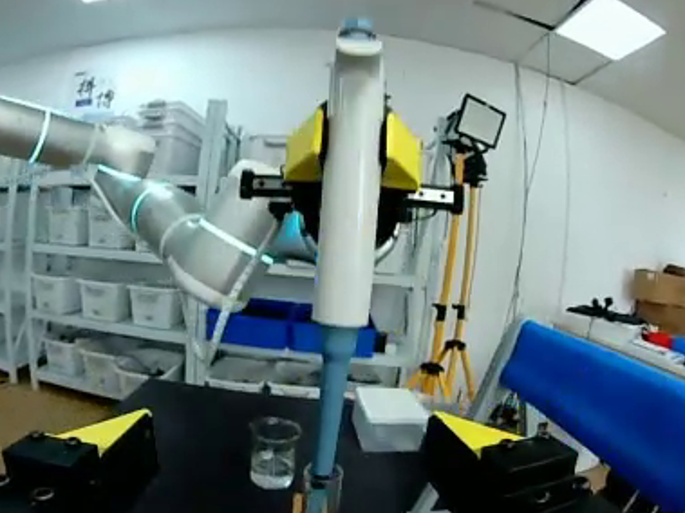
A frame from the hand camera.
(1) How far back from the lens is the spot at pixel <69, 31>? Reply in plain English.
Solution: Close to 6.6 feet.
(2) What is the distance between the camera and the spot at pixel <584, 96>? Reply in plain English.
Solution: 8.4 feet from the camera.
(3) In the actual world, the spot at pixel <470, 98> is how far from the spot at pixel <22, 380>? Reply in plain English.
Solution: It comes to 10.3 feet.
